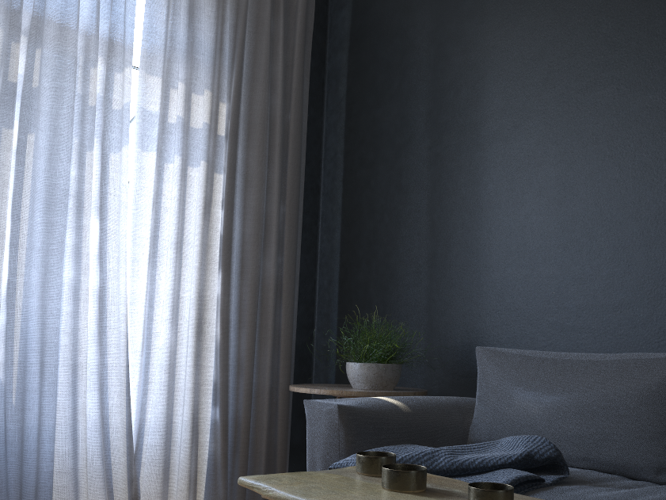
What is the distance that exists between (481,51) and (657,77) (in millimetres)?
894

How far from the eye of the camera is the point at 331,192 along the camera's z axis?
3.96 m

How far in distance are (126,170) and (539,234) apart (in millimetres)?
1796

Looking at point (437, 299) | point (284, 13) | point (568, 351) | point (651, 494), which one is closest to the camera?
point (651, 494)

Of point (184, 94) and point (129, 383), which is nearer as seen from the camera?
point (129, 383)

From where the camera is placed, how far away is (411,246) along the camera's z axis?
11.2 ft

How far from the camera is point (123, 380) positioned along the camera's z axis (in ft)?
9.85

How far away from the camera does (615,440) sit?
80.4 inches

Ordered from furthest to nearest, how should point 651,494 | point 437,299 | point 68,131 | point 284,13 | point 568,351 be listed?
point 284,13
point 437,299
point 68,131
point 568,351
point 651,494

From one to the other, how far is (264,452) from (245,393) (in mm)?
307

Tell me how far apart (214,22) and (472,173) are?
1.47 m

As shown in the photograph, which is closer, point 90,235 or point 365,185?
point 90,235

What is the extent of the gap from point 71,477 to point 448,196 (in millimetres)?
2004

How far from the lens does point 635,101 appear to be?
2567 millimetres

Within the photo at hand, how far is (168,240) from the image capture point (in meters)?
3.19

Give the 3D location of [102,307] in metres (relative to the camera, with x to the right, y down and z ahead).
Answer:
(-0.95, 0.24, 2.94)

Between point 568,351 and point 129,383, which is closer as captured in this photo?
point 568,351

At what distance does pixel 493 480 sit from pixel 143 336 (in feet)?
5.90

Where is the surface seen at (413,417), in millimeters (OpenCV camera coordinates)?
(285, 590, 2455)

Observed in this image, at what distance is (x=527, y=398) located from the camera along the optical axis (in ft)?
7.57

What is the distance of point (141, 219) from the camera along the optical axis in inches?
124

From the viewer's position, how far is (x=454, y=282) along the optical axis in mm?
3152

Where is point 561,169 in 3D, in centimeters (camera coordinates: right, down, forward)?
(91, -32, 278)
